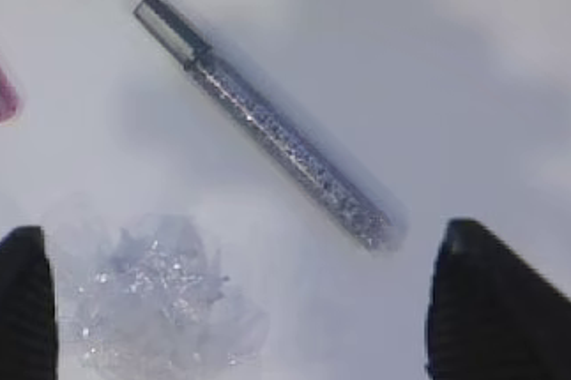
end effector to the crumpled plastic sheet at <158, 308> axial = 156 millimeters
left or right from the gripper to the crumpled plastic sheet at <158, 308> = left
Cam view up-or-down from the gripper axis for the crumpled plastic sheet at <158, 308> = down
